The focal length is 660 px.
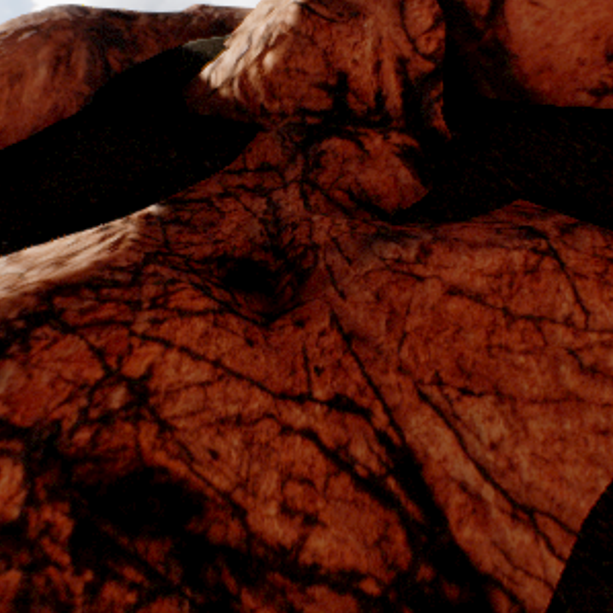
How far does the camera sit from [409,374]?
457cm

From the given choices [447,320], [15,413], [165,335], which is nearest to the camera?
[15,413]

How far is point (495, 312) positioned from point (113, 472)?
2.78 m

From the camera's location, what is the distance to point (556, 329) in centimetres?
485

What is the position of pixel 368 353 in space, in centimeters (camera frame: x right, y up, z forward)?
(41, -28, 461)

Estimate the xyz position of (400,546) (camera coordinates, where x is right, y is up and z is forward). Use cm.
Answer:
(53, -134, 419)

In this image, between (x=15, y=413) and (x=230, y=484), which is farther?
(x=230, y=484)

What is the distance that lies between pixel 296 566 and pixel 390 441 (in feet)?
3.24

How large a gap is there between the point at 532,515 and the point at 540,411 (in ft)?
2.14

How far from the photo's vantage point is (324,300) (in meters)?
4.76

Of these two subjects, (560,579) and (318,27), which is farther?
(318,27)

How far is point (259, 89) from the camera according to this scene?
6.04 metres

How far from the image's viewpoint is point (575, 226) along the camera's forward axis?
5.20 metres

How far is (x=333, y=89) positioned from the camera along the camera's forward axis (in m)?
5.84

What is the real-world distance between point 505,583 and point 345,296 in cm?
194

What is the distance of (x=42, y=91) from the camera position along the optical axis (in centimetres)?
689

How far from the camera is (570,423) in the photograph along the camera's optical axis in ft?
15.4

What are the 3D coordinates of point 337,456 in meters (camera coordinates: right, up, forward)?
(0.17, -0.85, 4.20)

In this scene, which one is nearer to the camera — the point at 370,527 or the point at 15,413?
the point at 15,413

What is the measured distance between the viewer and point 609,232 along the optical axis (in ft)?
17.6

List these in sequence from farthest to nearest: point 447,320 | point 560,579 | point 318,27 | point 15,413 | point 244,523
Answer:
point 318,27 > point 447,320 > point 560,579 > point 244,523 > point 15,413

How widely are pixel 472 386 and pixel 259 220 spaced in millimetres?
2018

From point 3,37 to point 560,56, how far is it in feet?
21.6
